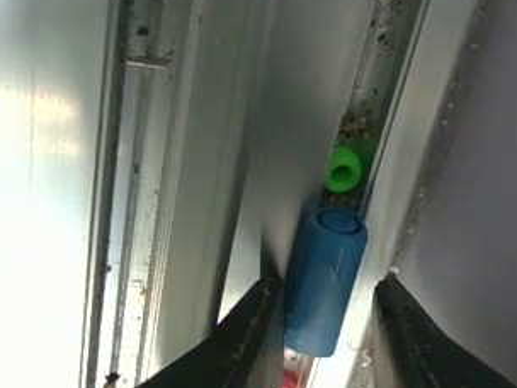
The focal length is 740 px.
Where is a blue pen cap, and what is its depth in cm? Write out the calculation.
Location: (325, 278)
Edges: (302, 354), (339, 206)
Span in the image = √((339 − 302)² + (354 − 206)²) = 153 px
True span ≈ 3.0 cm
Distance from the camera = focal length × true span / span in the image = 740 × 3.0 / 153 = 14.5 cm
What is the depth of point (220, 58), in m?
0.09
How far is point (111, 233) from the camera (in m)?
0.11
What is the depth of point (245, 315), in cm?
11.8
